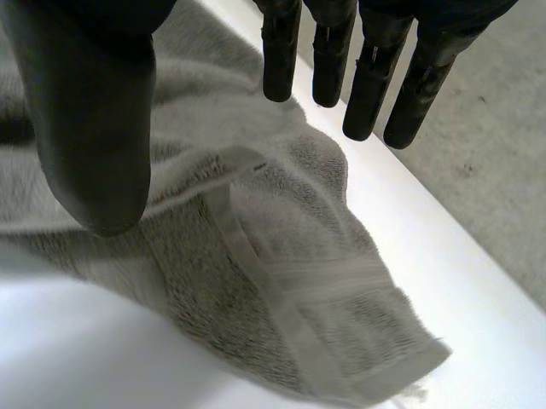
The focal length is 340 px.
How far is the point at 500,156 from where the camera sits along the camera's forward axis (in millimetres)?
551

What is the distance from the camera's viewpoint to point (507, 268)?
0.561 meters

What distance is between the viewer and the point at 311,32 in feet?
2.432

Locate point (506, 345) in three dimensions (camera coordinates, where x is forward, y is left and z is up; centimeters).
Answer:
(38.0, -27.0, -16.5)

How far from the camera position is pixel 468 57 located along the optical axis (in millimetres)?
561

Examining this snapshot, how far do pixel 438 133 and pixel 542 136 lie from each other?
15.0cm

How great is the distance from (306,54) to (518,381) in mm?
682

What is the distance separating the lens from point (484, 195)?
572 millimetres

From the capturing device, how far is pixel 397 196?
51.3 centimetres

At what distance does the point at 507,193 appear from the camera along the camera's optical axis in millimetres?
551

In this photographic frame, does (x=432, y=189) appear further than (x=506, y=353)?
Yes

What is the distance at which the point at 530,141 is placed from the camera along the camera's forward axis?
0.523 meters

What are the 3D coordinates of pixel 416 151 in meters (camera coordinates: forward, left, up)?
(0.633, -0.277, 0.096)

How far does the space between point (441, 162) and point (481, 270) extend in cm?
20.5

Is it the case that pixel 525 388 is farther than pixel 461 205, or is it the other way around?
pixel 461 205

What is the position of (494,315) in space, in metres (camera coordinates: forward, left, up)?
(0.417, -0.281, -0.143)

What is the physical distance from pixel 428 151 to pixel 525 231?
0.667 feet

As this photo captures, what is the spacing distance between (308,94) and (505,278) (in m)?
0.454

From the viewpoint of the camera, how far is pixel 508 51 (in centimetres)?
52.6

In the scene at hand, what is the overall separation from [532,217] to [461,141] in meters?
0.166
